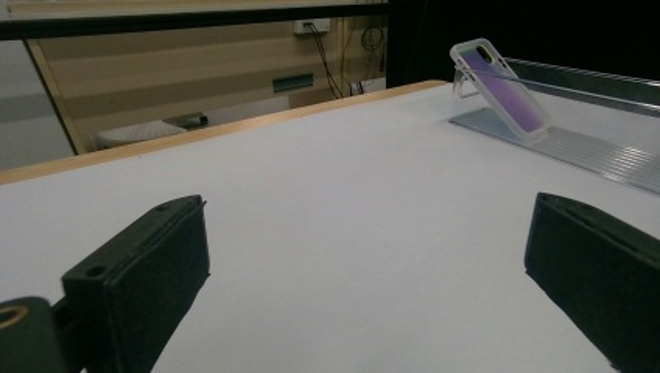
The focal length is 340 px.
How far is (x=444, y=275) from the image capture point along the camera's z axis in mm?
218

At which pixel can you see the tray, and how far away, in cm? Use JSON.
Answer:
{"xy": [592, 151], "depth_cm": 36.6}

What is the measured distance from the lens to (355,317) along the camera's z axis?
191 mm

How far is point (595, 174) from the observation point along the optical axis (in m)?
0.327

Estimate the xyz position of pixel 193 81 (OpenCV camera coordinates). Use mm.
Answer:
(-546, -421, 1344)

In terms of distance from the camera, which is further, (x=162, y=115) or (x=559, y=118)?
(x=162, y=115)

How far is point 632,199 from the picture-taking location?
11.35 inches

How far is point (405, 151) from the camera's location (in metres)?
0.377

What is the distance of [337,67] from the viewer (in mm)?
1663

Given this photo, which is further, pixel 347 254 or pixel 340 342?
pixel 347 254

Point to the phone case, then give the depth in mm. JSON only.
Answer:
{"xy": [503, 87], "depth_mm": 396}

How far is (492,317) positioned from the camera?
0.622ft

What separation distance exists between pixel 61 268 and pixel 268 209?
5.78 inches

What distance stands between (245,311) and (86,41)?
51.05 inches

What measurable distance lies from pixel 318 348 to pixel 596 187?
29.5 cm

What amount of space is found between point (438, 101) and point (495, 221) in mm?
311

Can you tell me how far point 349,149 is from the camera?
38.4cm

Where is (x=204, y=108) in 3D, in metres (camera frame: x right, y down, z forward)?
(-0.529, -0.332, 1.418)

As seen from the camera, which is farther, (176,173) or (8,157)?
(8,157)
